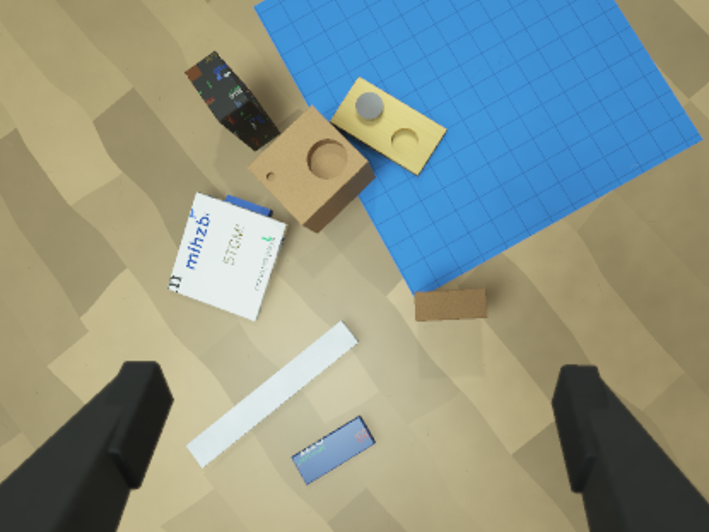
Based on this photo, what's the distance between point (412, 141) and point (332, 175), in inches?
About 3.4 inches

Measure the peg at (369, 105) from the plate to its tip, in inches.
About 0.3 inches

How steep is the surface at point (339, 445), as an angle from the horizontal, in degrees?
About 0 deg

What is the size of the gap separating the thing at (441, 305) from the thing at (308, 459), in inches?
About 3.8 inches

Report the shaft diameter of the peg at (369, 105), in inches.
About 0.9 inches

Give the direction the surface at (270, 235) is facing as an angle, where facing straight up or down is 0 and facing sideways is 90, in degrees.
About 10 deg

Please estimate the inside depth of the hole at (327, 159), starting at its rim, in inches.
About 0.5 inches

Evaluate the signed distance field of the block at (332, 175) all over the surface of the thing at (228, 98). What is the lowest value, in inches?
About 1.0 inches

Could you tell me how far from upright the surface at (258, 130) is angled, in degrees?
About 0 deg

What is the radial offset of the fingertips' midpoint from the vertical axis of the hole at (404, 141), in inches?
About 6.1 inches

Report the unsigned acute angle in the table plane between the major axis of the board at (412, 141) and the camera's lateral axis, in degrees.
About 33 deg

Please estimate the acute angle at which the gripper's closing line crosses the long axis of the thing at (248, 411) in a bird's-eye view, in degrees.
About 39 deg

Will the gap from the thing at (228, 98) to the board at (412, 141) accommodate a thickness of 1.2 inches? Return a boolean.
True

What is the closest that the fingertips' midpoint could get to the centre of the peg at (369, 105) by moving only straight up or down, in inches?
About 7.4 inches

